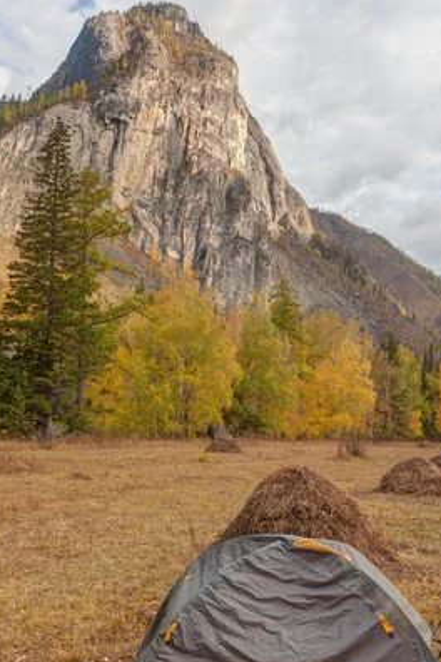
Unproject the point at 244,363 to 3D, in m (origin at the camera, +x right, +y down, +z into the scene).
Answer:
(2.01, 2.66, 47.99)

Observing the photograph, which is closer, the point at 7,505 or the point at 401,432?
the point at 7,505

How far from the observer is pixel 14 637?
24.6ft

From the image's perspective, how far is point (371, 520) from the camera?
584 inches

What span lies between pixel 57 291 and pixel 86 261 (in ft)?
9.77

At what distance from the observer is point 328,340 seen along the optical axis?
193ft

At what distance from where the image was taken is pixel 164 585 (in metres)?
9.43

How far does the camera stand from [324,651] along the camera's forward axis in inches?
208

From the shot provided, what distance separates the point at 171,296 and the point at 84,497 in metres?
23.4

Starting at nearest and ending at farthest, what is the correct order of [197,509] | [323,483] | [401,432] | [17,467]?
[323,483] < [197,509] < [17,467] < [401,432]

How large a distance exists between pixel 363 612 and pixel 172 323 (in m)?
32.6

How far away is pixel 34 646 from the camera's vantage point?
24.0ft

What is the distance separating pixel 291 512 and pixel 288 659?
4626mm

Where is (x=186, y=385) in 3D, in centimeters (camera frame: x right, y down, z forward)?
(-212, 343, 3750)

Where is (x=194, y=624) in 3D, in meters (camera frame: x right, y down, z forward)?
(-0.23, 2.72, 5.53)

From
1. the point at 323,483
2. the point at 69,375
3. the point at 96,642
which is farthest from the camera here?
the point at 69,375

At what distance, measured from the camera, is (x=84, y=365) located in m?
33.3

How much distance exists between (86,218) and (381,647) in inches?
1233

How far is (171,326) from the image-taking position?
37472 millimetres

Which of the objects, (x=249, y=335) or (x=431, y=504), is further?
(x=249, y=335)

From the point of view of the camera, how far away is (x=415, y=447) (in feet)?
175

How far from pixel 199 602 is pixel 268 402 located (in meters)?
41.4

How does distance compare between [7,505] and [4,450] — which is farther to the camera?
[4,450]
